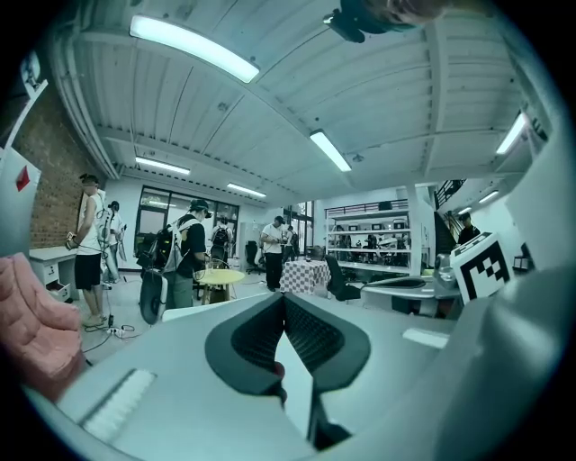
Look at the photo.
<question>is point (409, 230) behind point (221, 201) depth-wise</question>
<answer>No</answer>
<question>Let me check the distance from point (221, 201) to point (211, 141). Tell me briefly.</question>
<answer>About 2.81 m apart.</answer>
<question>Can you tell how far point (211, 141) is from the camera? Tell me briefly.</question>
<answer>It's 2.14 m away.</answer>
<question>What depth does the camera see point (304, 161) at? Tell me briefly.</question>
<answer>Close to 2.84 m.</answer>
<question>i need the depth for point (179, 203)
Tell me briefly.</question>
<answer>Roughly 3.82 m.</answer>
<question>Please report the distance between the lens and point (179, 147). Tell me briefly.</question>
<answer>2.11 m or so.</answer>
